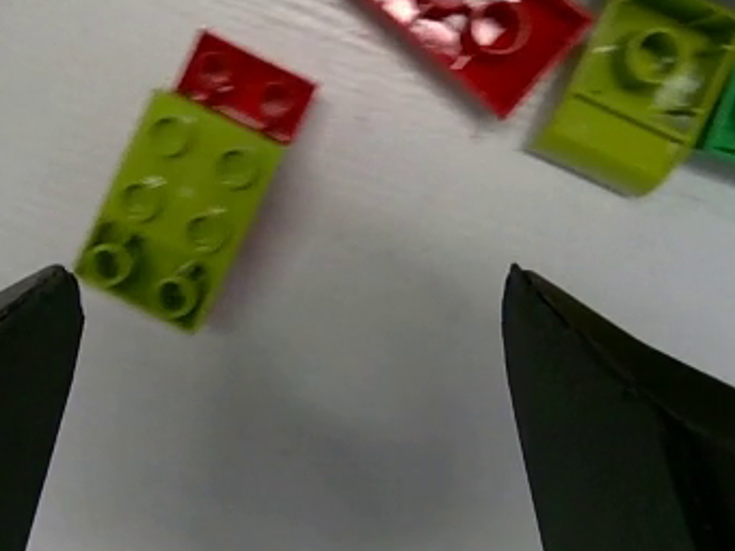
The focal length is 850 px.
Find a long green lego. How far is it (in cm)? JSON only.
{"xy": [191, 182], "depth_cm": 18.7}
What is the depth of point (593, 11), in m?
0.22
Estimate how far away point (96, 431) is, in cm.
23.4
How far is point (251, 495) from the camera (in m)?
0.23
